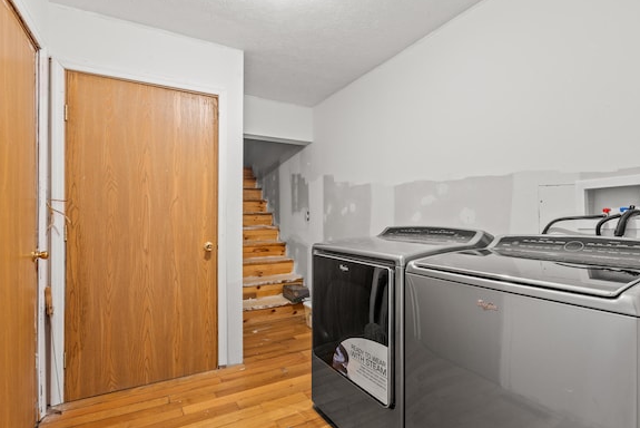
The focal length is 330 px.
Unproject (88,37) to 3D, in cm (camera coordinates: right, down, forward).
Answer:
(-139, -106, 195)

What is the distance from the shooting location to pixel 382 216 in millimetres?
2661

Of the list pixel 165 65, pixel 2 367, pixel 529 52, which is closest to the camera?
pixel 2 367

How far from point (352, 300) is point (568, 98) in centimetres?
134

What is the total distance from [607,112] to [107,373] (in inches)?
116

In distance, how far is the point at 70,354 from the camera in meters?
1.89

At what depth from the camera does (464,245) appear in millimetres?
1567

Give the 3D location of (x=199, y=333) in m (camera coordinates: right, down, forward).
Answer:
(-0.84, 0.84, 2.25)

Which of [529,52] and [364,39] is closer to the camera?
[529,52]

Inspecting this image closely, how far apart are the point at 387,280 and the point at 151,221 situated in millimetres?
1573

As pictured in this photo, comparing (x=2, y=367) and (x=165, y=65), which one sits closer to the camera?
(x=2, y=367)

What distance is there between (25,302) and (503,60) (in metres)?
2.66

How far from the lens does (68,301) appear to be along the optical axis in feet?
6.17

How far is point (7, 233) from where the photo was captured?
1.27 meters

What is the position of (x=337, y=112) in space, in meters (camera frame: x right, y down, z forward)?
(0.16, -0.97, 3.20)

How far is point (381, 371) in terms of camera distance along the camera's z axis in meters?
1.42

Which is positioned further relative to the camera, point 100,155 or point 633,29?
point 100,155

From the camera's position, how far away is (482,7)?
6.27 feet

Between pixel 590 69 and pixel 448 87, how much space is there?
2.43 feet

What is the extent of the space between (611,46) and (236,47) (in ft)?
6.92

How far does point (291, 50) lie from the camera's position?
2447 millimetres

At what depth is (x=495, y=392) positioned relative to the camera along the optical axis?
3.33ft

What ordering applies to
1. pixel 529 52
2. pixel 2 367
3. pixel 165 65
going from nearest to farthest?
pixel 2 367 → pixel 529 52 → pixel 165 65
